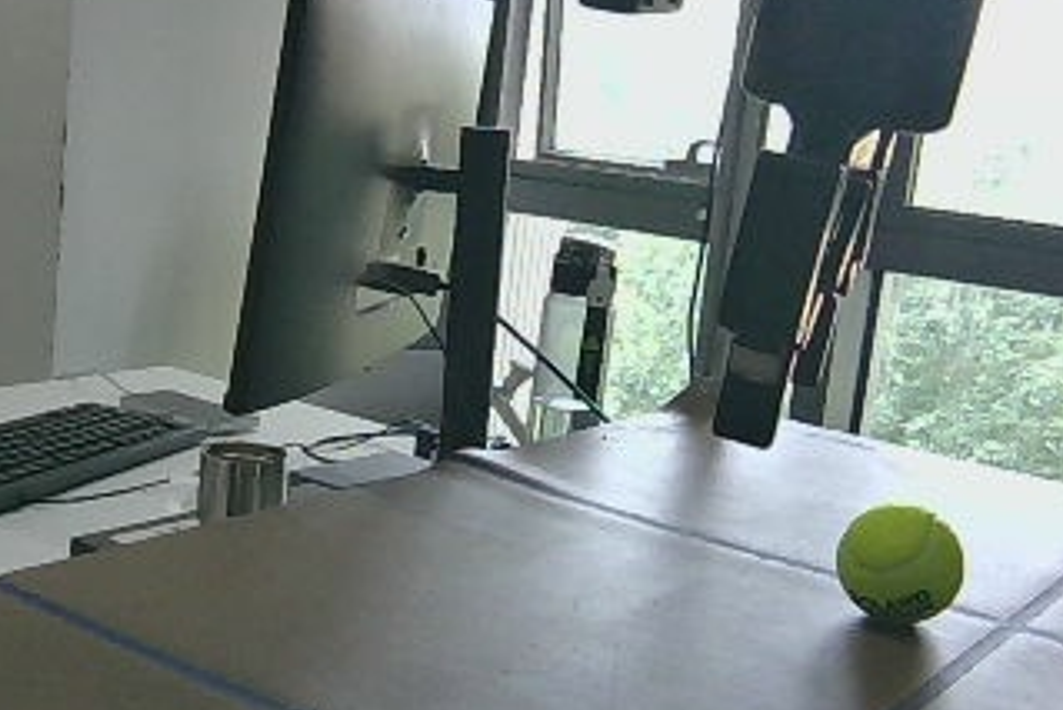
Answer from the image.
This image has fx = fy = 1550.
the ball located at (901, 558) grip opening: 6.5 cm
